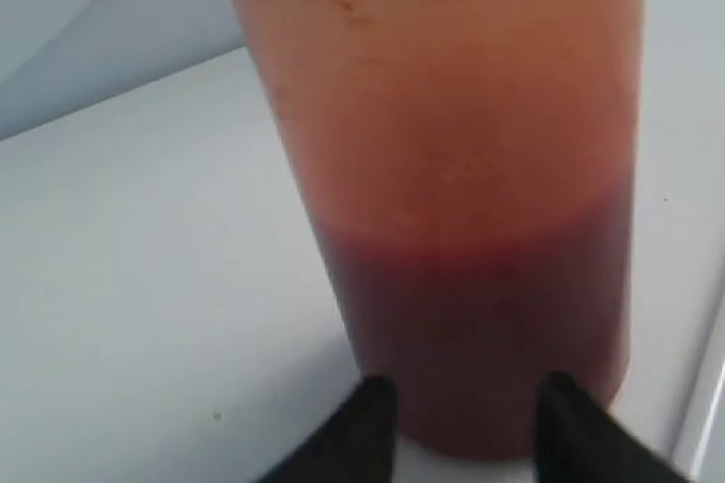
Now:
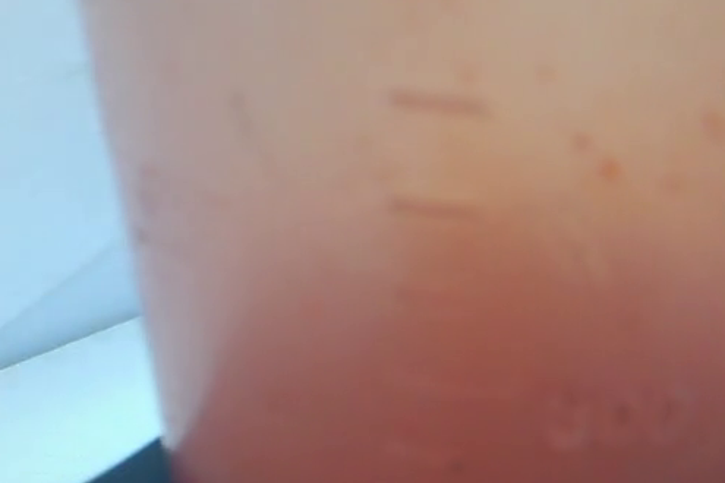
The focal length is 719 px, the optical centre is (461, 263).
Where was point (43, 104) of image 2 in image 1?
out of view
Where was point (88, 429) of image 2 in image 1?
[142, 192]
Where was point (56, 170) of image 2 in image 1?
out of view
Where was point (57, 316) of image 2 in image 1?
[90, 47]
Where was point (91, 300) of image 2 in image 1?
[131, 27]
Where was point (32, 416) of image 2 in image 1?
[73, 175]
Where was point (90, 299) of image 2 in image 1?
[128, 25]
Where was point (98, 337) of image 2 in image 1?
[149, 82]
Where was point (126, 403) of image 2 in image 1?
[188, 161]
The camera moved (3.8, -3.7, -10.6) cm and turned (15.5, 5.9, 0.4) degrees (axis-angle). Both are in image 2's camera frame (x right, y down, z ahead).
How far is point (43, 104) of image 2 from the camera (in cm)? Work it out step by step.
Same point in image 1: out of view, so can't triangulate
Depth ~ 36.4 cm
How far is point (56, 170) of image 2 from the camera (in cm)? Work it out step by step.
Same point in image 1: out of view, so can't triangulate
Depth ~ 37.9 cm
